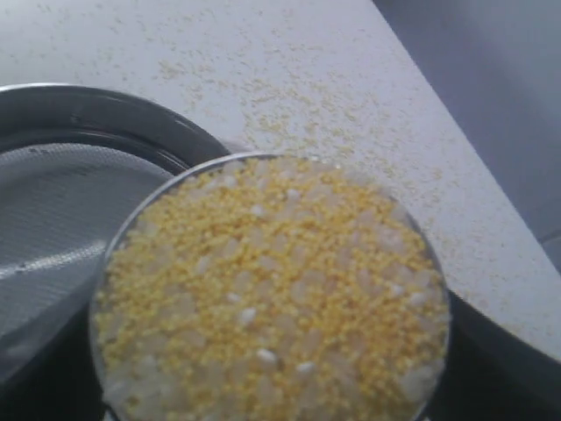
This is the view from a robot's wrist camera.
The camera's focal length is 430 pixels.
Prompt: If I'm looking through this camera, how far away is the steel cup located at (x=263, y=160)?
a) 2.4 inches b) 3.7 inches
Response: b)

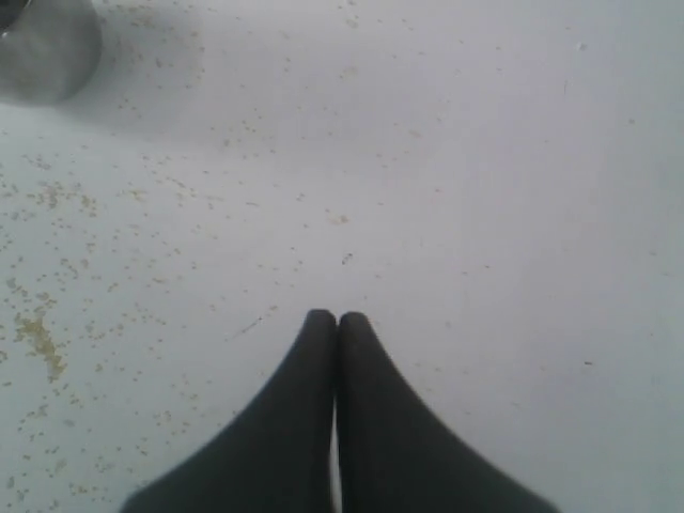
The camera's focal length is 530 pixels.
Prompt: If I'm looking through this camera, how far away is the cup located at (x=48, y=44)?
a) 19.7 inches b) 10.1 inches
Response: b)

